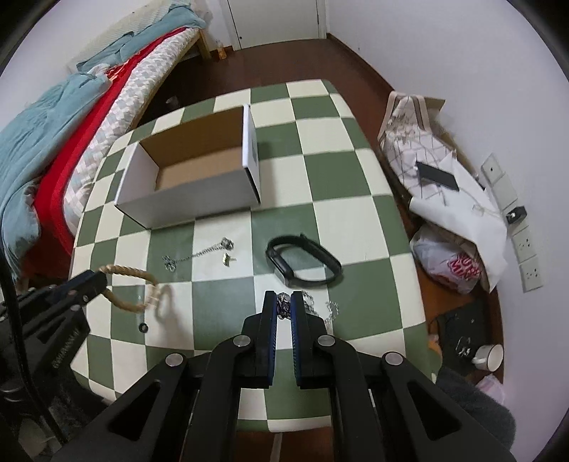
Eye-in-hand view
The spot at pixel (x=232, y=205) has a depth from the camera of 25.7 centimeters.
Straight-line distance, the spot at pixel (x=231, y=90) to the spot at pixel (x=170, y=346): 146.9 centimeters.
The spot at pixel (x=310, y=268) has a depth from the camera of 23.1 centimeters.
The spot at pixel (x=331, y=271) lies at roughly 22.7 centimeters from the camera.
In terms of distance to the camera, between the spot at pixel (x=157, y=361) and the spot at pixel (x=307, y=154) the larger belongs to the spot at pixel (x=307, y=154).
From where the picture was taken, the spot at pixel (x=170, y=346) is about 21.3 centimeters away.
